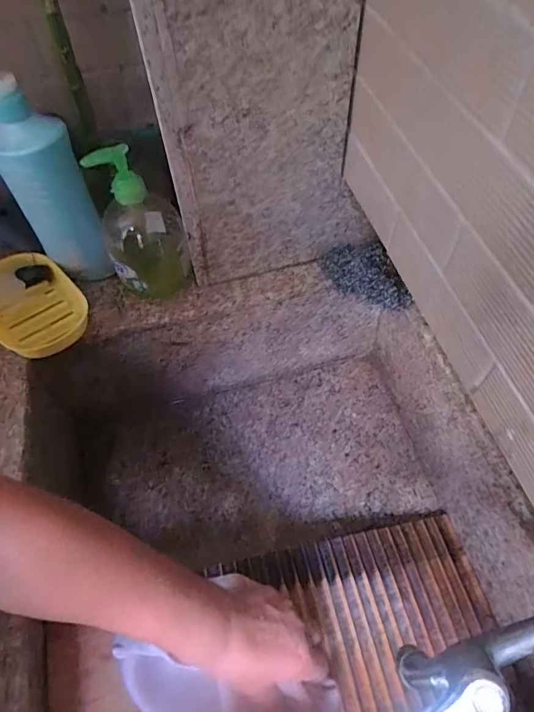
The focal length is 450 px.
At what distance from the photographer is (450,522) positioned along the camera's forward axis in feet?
1.89

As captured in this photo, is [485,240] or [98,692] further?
[98,692]

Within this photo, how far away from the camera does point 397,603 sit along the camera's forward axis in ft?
1.67

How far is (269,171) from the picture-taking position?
0.45 meters

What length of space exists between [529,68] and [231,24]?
0.24 m

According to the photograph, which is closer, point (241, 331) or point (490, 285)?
point (490, 285)

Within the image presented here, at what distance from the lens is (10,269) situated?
534 mm

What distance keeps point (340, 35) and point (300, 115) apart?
6.8 cm

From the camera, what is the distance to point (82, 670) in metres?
0.41

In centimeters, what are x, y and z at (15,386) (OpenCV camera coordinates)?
(-26.2, 3.1, 46.8)

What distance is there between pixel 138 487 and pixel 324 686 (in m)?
0.34

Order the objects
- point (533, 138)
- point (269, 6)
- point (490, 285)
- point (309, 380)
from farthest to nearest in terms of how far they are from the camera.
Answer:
point (309, 380) > point (269, 6) > point (490, 285) > point (533, 138)

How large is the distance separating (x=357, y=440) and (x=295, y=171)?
0.39 meters

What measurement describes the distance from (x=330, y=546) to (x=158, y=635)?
0.25 metres

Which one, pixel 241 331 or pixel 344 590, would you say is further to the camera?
pixel 241 331

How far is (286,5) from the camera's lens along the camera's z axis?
0.34m

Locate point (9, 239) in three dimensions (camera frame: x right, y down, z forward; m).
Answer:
(-0.368, -0.166, 0.643)

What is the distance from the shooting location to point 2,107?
15.97 inches

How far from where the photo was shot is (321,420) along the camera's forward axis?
684mm

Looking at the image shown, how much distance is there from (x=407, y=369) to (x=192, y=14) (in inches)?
18.04

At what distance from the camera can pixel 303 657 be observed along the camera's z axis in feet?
1.27

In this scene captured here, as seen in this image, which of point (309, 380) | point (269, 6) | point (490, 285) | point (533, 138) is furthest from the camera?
point (309, 380)

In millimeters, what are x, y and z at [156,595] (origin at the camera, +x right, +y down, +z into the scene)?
(-80, 173, 325)
